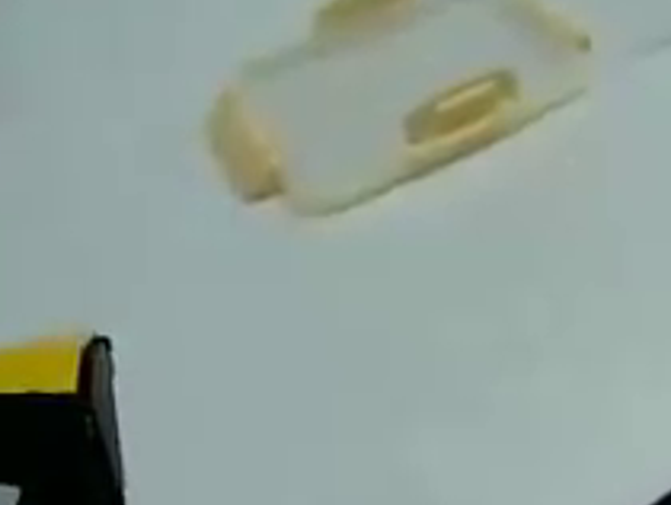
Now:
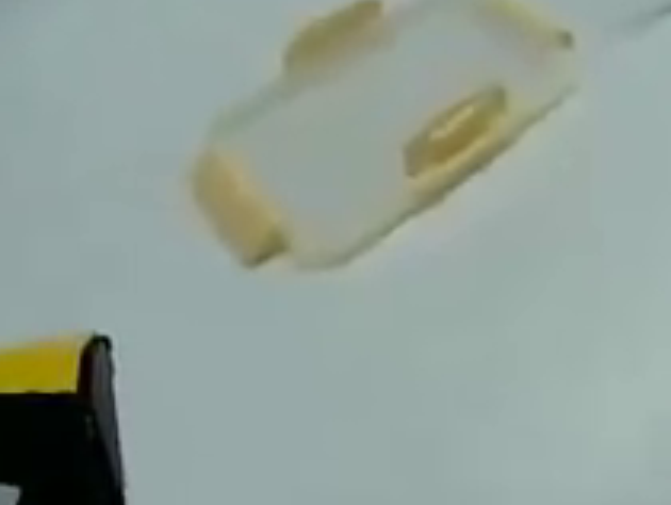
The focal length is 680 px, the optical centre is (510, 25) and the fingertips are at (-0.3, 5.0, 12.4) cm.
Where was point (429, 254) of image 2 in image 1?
[426, 218]
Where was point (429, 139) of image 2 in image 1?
[433, 110]
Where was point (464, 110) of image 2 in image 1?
[472, 89]
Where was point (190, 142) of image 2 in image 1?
[210, 84]
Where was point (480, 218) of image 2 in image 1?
[482, 193]
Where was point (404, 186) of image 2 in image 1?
[404, 152]
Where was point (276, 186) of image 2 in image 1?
[283, 134]
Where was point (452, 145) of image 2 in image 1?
[456, 119]
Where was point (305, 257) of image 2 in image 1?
[300, 202]
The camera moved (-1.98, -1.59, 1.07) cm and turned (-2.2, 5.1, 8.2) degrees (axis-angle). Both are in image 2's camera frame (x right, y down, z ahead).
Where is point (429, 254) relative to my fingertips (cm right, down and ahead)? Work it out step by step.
Same point in image 1: (426, 218)
Lens distortion: small
Corrected for the turn = (426, 218) rotated by (2.2, -5.1, -8.2) degrees = (392, 207)
Disparity in y = 207 - 254 = -47 px
Pixels from centre = 207 - 25 = 182 px
Depth = (focal length × move down - pixels from centre × move ahead) / disparity = (680 × (-1.59) - 182 × 1.07) / (-47) = (-1081.2 - 194.74) / (-47) = -1275.94 / (-47) = 27.1 cm
Right of the camera ≈ -3.4 cm
Down from the camera ≈ 9.5 cm
From the fingertips = (right, down, depth) - fingertips = (-3.4, 9.5, 27.1) - (-0.3, 5.0, 12.4) = (-3.1, 4.5, 14.7) cm
If I closed now, would that point be between the fingertips? no
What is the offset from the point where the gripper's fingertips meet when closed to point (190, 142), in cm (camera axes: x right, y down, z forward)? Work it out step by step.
Same point in image 1: (210, 84)
Lens distortion: too large to triangulate
Depth ≈ 31.6 cm
Right of the camera ≈ -16.4 cm
Down from the camera ≈ 5.9 cm
From the fingertips = (right, down, depth) - fingertips = (-16.4, 5.9, 31.6) - (-0.3, 5.0, 12.4) = (-16.1, 0.9, 19.2) cm
If I closed now, would that point be between the fingertips? no
